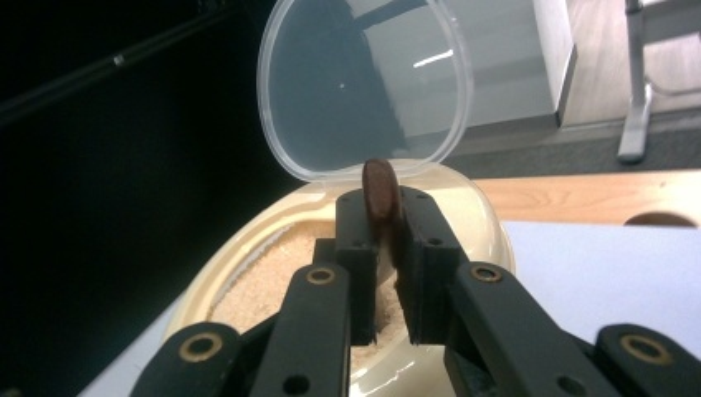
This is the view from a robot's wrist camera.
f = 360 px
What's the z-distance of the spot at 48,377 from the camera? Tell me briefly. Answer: Roughly 938 millimeters from the viewpoint.
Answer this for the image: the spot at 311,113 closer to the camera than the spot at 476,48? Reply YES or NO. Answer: YES
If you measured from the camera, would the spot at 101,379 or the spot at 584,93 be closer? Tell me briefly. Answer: The spot at 101,379 is the nearer one.
